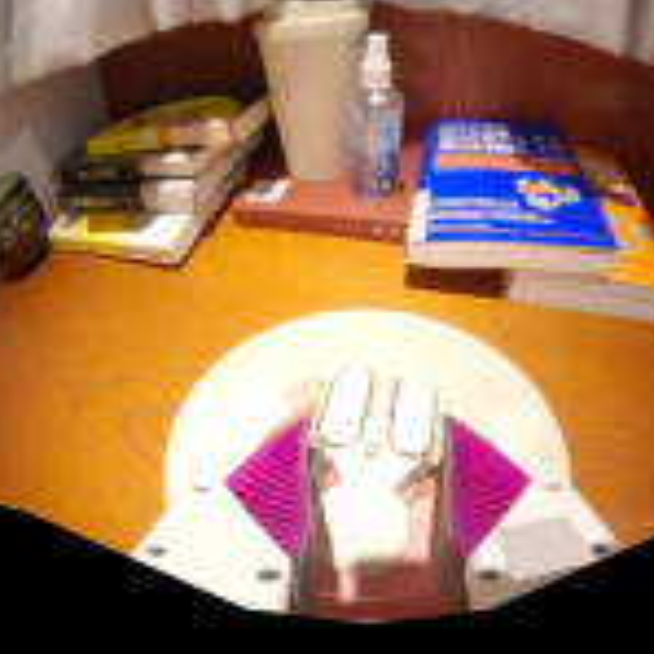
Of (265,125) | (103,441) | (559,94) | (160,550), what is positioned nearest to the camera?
(160,550)

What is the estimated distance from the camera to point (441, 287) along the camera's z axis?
10.70 inches

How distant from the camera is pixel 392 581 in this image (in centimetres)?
15.2

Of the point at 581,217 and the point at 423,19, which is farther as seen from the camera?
the point at 423,19

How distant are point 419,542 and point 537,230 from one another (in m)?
0.201

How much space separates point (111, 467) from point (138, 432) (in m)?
0.032

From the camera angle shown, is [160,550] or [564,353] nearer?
[160,550]

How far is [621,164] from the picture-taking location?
1.034ft

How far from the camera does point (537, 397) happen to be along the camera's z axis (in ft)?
0.675

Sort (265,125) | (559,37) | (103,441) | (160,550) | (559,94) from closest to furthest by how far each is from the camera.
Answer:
(160,550) < (103,441) < (559,37) < (559,94) < (265,125)

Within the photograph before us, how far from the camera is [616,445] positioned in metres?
0.178

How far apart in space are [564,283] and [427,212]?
4.29 inches

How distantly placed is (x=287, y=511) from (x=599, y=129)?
1.465ft

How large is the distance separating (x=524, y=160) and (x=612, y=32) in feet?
0.510

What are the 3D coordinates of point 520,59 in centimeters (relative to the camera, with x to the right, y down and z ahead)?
(18.6, -26.0, 27.3)

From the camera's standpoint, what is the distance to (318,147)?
0.298m

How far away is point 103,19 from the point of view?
0.152 m

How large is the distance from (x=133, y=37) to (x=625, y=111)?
0.476 m

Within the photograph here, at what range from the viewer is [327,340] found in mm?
249

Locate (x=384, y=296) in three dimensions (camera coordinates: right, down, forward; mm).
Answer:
(41, -22, 272)

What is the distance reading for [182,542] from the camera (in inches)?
3.09

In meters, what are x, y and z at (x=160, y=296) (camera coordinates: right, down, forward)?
(-0.137, -0.021, 0.293)

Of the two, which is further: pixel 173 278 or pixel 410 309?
pixel 173 278
